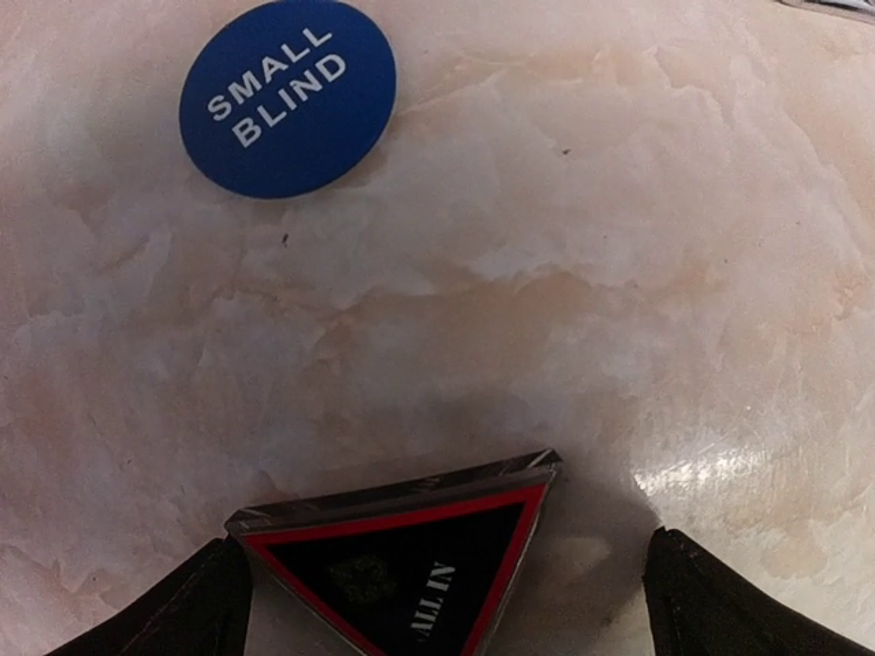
In the photo, the blue button is found to the left of the gripper.
Measured along the approach axis, the fingertips are short of the blue button by 39 millimetres.
To point right at the blue button, the image-frame shift for the gripper is up.
